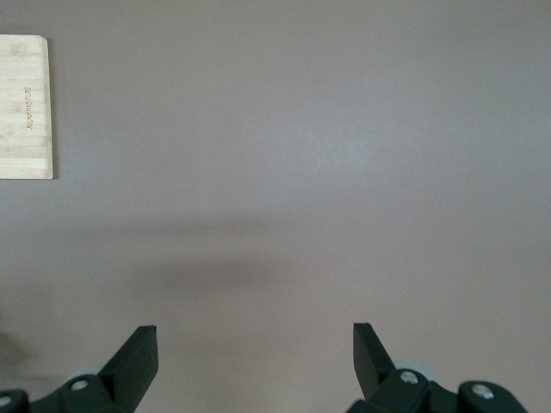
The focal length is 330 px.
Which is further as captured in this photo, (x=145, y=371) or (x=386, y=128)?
(x=386, y=128)

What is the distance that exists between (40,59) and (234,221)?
16.88 inches

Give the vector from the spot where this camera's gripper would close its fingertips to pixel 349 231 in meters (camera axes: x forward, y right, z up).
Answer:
(0.426, 0.137, 0.017)

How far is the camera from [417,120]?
1.878ft

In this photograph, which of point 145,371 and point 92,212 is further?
point 92,212

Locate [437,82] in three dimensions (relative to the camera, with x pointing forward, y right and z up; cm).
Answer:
(56.6, 27.4, 21.6)

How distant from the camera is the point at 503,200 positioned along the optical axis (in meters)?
0.581

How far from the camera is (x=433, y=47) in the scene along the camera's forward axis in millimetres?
562

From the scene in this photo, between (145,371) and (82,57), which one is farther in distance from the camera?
(82,57)

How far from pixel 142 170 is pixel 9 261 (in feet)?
0.988

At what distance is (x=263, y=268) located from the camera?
0.597 m

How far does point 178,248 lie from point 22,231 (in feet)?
0.937

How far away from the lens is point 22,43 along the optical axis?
558 mm

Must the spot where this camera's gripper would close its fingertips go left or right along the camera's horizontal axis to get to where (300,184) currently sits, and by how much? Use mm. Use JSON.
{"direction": "right", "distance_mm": 51}

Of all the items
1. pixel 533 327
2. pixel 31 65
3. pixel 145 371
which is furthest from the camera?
pixel 533 327

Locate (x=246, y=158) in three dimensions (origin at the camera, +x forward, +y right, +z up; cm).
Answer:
(58.2, -5.4, 8.6)

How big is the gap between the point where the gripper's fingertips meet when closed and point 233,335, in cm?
48.3

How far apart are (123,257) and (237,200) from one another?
0.232 meters

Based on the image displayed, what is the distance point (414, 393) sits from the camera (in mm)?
97

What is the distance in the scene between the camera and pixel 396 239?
59.0cm

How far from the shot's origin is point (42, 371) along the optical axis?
619mm

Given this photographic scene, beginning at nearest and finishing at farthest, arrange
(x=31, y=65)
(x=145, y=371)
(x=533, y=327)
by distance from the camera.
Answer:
(x=145, y=371)
(x=31, y=65)
(x=533, y=327)

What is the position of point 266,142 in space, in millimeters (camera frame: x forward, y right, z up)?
(579, -19, 114)

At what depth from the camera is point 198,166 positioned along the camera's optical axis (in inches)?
23.00

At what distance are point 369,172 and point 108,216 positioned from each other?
469 millimetres

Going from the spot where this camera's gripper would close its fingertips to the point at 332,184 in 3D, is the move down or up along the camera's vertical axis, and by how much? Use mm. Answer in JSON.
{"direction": "up", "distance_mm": 101}

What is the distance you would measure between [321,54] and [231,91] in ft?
0.547
